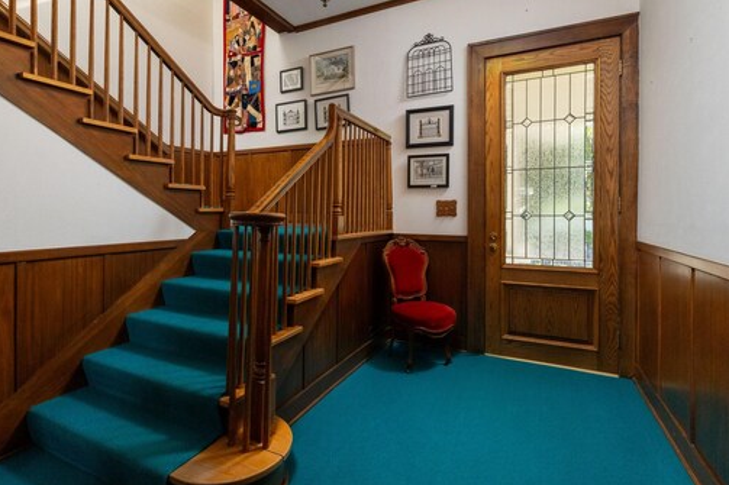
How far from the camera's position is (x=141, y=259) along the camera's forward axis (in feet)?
8.30

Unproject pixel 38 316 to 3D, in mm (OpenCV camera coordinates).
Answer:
(-1745, 392, 1959)

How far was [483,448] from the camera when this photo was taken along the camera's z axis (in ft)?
6.85

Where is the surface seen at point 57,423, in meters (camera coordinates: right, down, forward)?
(-1.50, 0.88, 1.81)

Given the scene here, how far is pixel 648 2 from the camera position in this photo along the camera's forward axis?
2.67 meters

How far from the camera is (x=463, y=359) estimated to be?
131 inches

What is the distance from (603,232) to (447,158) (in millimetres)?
1329

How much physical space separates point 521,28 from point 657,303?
7.57 feet

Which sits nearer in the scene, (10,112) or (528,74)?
(10,112)

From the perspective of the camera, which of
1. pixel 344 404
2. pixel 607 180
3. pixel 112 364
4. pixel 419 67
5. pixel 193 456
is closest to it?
pixel 193 456

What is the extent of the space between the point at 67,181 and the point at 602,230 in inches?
143

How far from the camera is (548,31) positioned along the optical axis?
3108 millimetres

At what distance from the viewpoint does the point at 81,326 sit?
2183 mm

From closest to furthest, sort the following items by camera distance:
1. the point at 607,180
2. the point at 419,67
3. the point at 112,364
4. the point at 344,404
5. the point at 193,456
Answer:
1. the point at 193,456
2. the point at 112,364
3. the point at 344,404
4. the point at 607,180
5. the point at 419,67

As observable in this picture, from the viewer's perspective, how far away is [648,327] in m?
2.69

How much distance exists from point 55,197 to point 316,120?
8.44 feet

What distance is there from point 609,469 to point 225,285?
230cm

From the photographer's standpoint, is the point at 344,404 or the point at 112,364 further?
the point at 344,404

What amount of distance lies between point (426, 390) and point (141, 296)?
2.04 m

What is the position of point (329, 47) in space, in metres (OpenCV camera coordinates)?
(-0.38, -2.05, 3.94)

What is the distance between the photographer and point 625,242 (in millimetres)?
2974

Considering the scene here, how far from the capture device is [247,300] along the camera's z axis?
6.10 feet

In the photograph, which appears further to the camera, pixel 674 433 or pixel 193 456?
pixel 674 433
